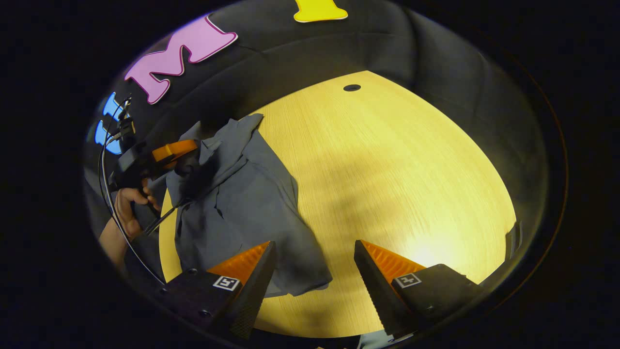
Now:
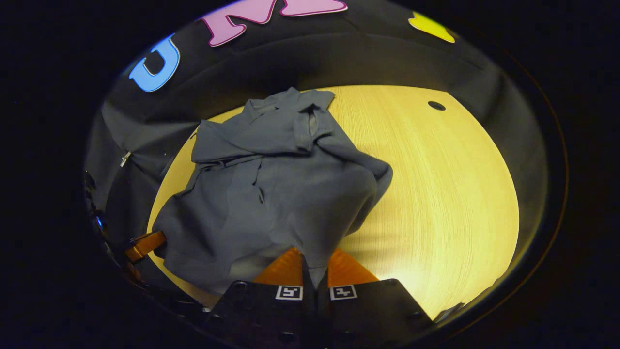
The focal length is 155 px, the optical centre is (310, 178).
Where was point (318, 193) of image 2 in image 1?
[256, 197]
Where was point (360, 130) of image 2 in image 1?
[281, 138]
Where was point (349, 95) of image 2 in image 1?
[275, 109]
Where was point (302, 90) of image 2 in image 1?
[239, 119]
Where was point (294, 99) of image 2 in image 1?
[234, 128]
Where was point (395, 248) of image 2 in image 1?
[324, 222]
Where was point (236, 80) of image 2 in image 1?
[185, 127]
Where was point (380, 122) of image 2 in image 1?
[298, 124]
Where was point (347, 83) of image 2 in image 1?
[274, 99]
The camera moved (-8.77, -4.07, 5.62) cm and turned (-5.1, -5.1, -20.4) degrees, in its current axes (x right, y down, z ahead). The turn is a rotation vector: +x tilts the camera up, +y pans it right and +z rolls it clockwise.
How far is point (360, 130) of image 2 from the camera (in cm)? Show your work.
Same point in image 1: (281, 138)
Lens distortion: too large to triangulate
Depth ≈ 28.0 cm
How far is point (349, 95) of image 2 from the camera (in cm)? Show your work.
Same point in image 1: (275, 109)
Lens distortion: too large to triangulate
Depth ≈ 38.0 cm
